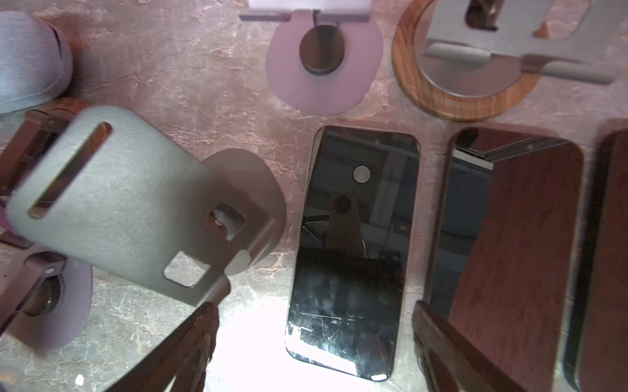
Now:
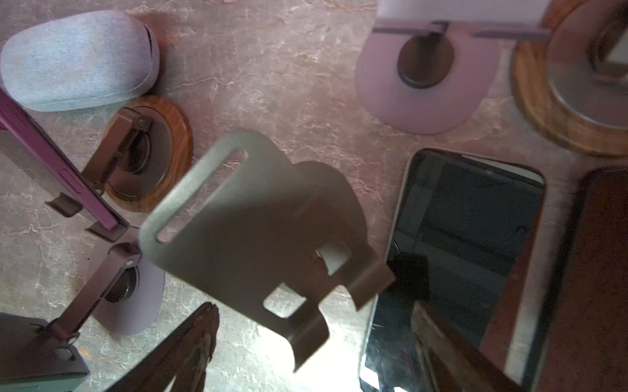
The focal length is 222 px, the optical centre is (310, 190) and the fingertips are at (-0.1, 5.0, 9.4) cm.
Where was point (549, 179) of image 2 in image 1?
[427, 144]
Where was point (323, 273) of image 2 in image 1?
[222, 240]
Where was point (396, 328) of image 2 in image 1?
[315, 291]
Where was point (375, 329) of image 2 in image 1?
[296, 295]
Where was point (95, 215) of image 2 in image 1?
[2, 223]
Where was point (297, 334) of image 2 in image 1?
[202, 297]
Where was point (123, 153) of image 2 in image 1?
[34, 156]
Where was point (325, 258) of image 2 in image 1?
[227, 228]
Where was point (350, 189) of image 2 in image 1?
[268, 171]
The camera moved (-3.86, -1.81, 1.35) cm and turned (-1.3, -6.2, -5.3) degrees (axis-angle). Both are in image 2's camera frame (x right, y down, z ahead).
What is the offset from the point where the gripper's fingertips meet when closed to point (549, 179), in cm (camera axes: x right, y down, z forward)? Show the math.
Match in image 1: (427, 144)
Lens distortion: small
Corrected for the turn = (427, 144) rotated by (1.3, 6.2, 5.3) degrees = (465, 148)
Shift in x = 465 - 549 = -84 px
Pixels from centre = 465 - 310 = 155 px
Depth = (focal length * move right - pixels from centre * move ahead) / shift = (222 * (-3.86) - 155 * 1.35) / (-84) = (-856.92 - 209.25) / (-84) = -1066.17 / (-84) = 12.7 cm
Right of the camera = (x - centre x) * depth / focal length = (549 - 310) * 12.7 / 222 = 13.7 cm
Down from the camera = (y - centre y) * depth / focal length = (179 - 190) * 12.7 / 222 = -0.6 cm
Offset = (right, down, depth) - fingertips = (13.7, -0.6, 12.7) - (-0.1, 5.0, 9.4) = (13.8, -5.6, 3.3) cm
Is that point where the fingertips would close? no
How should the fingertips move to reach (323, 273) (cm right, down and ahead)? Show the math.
Match in image 1: (222, 240)
Lens distortion: small
Corrected for the turn = (222, 240) rotated by (1.3, 6.2, 5.3) degrees = (245, 226)
Shift in x = 245 - 323 = -78 px
Pixels from centre = 245 - 310 = -65 px
Depth = (focal length * move right - pixels from centre * move ahead) / shift = (222 * (-3.86) - (-65) * 1.35) / (-78) = (-856.92 - (-87.75)) / (-78) = -769.17 / (-78) = 9.9 cm
Right of the camera ≈ 0.6 cm
Down from the camera ≈ 3.5 cm
Offset = (right, down, depth) - fingertips = (0.6, 3.5, 9.9) - (-0.1, 5.0, 9.4) = (0.7, -1.5, 0.5) cm
Is that point where the fingertips would close? maybe
